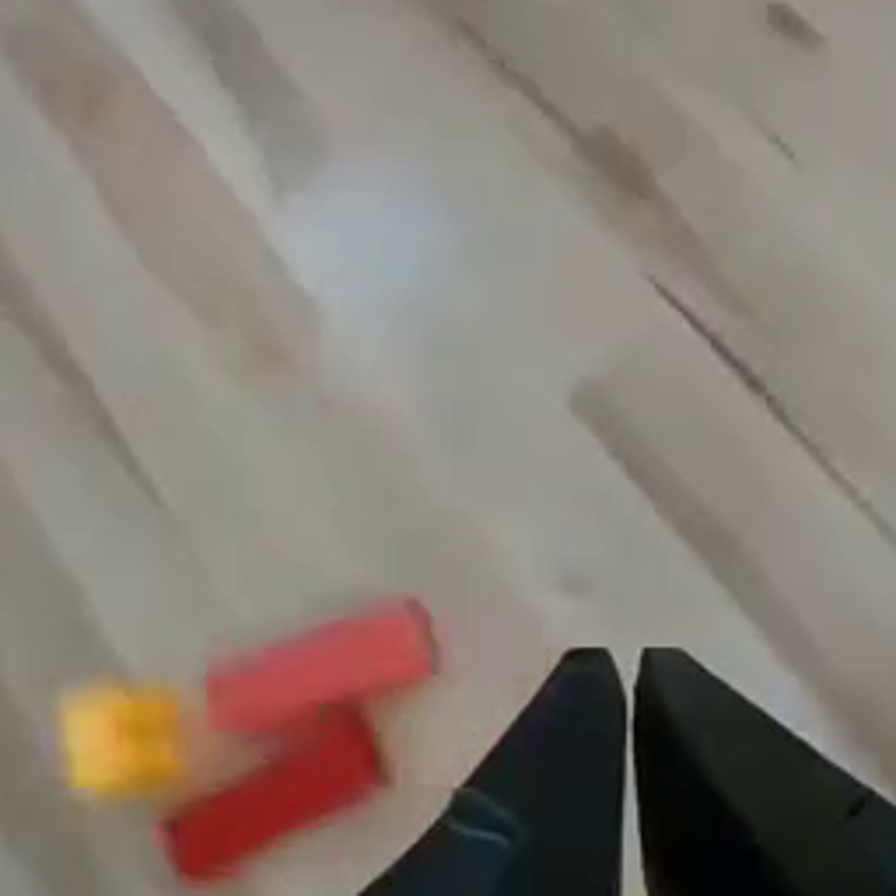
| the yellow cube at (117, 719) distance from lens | 35.6 cm |
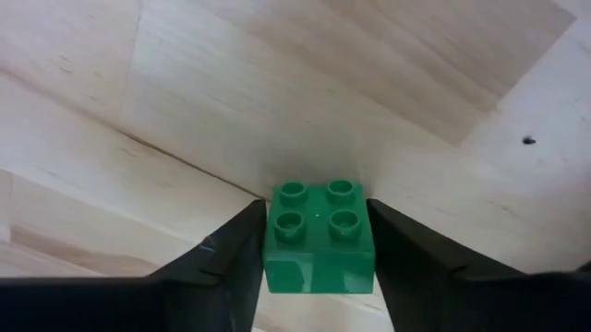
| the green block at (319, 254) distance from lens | 8.2 cm |
